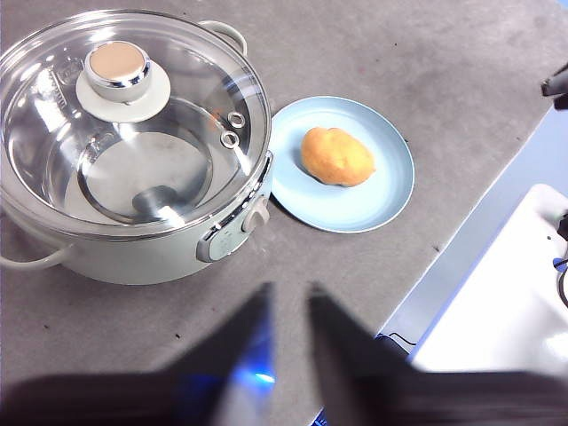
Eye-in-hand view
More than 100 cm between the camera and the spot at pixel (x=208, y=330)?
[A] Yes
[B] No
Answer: [B] No
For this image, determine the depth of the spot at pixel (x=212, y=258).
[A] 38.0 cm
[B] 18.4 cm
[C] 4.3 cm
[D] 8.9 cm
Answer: [A] 38.0 cm
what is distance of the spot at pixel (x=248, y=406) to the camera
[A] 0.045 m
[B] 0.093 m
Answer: [B] 0.093 m
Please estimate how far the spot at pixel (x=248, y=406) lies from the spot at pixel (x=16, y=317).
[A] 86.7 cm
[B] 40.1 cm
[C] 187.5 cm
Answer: [B] 40.1 cm
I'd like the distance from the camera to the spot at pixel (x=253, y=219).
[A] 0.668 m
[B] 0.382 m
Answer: [B] 0.382 m
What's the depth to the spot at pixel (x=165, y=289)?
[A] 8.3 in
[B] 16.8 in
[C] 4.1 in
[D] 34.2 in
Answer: [B] 16.8 in
